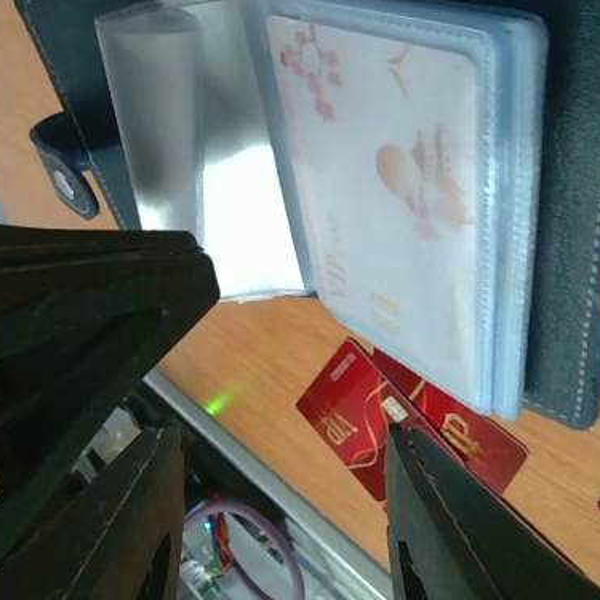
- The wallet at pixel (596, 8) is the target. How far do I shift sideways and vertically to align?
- 46 millimeters to the right and 62 millimeters up
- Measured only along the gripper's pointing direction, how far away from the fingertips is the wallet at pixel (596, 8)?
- 28 millimeters
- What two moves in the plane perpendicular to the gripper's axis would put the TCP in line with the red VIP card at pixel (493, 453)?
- 61 millimeters to the right and 63 millimeters down
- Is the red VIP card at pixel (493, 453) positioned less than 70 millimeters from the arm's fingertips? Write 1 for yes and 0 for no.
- 0
